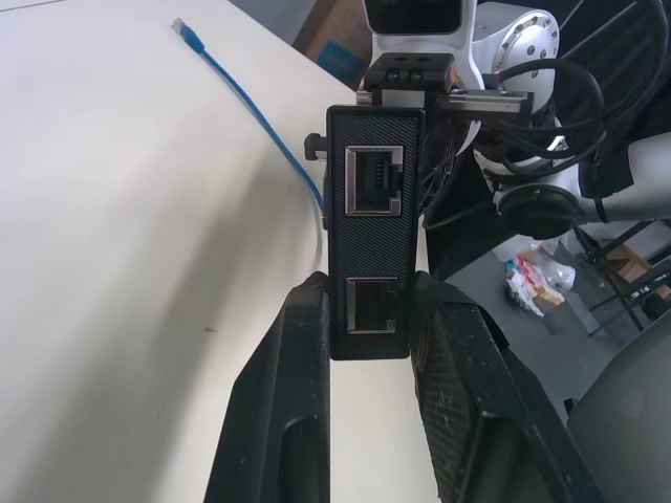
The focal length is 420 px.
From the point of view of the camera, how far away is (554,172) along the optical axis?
32.6 centimetres

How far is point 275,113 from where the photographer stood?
424 mm

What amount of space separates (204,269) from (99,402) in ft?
0.306

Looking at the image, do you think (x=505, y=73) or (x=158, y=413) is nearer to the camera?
(x=158, y=413)

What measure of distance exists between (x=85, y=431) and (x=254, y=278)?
124 mm

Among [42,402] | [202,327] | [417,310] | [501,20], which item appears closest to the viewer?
[417,310]

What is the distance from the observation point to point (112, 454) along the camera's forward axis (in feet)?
0.517

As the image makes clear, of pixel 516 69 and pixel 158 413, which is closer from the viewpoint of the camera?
pixel 158 413

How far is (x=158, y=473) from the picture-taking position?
6.40 inches

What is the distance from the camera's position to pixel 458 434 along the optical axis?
0.064 metres

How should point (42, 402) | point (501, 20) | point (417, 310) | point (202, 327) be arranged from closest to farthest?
point (417, 310) < point (42, 402) < point (202, 327) < point (501, 20)

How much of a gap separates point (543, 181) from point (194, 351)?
0.980 feet

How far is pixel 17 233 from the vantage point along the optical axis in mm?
189

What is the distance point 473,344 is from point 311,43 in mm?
939

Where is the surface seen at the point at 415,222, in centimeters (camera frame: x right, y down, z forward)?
(1.8, -0.7, 9.5)

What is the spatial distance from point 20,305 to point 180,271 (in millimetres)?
75

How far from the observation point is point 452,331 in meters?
0.071

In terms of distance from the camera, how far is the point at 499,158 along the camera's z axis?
0.344 metres

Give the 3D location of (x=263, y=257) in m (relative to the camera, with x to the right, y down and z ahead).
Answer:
(-0.047, 0.002, 0.277)

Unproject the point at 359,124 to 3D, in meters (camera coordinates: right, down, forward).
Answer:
(0.005, -0.028, 0.090)

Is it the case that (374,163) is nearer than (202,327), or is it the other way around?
(374,163)

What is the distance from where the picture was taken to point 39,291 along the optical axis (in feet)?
0.585

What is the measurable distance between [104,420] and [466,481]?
152 millimetres
